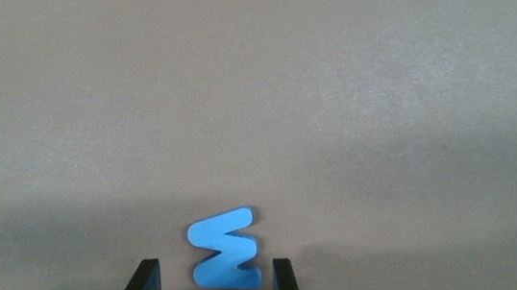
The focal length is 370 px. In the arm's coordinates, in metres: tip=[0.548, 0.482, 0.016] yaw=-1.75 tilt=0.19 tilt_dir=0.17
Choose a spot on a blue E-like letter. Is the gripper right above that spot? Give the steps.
Blue E-like letter: at (220, 272)
Where the gripper would land: (219, 267)
Gap right in the picture ≈ 0.002 m
Gap up in the picture ≈ -0.003 m
Picture right, in the arm's axes = (cos(yaw), sin(yaw)) = (cos(-1.75), sin(-1.75)) = (-0.178, -0.984)
Picture up, in the arm's axes = (-sin(yaw), cos(yaw)) = (0.984, -0.178)
Move = gap right × picture right + gap up × picture up = 0.002 × (-0.178, -0.984) + (-0.003) × (0.984, -0.178) = (-0.003, -0.001) m
Target = tip + move = (0.548, 0.482) + (-0.003, -0.001) = (0.545, 0.481) m
Length of the move = √((-0.003)² + (-0.001)²) = 0.003 m
Lined up (within 0.02 m)? 0.003 < 0.02, so yes
